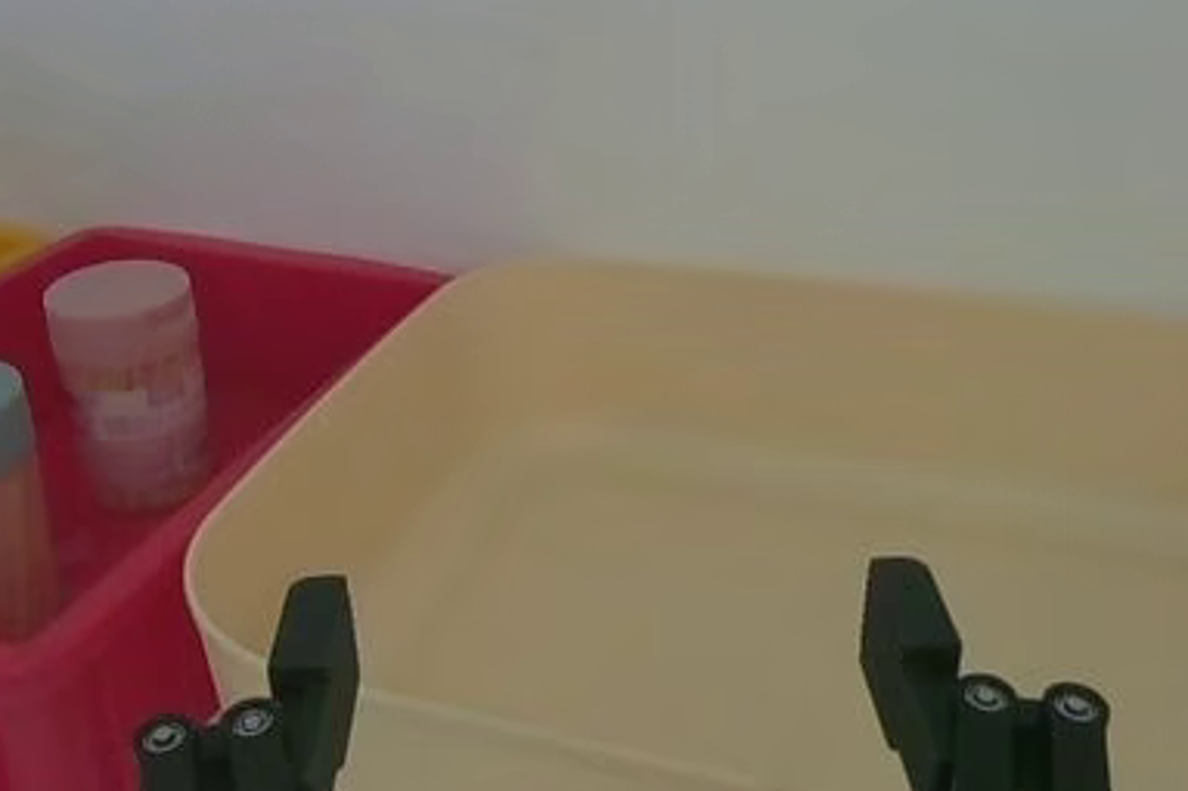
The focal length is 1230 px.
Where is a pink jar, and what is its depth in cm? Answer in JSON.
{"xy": [116, 317], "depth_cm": 40.4}
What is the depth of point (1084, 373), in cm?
42.3
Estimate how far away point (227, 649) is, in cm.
25.4
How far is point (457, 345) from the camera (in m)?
0.44
